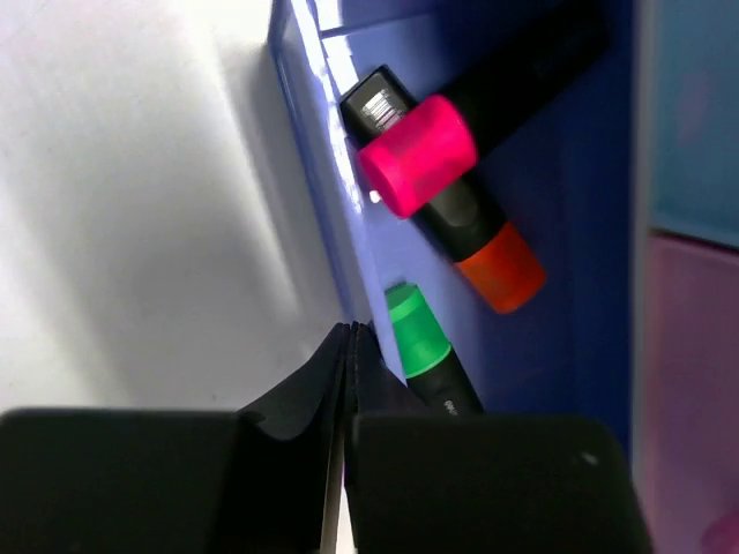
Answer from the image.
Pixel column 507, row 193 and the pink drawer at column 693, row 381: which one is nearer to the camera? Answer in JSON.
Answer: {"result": "pink drawer at column 693, row 381"}
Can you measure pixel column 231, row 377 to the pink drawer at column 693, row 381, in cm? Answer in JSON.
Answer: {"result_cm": 15.7}
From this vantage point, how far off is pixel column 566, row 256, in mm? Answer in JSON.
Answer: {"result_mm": 205}
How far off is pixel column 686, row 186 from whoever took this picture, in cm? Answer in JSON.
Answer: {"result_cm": 9.4}
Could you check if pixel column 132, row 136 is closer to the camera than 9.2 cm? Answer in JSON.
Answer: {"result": false}
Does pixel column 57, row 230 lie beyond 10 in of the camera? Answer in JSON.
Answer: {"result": false}
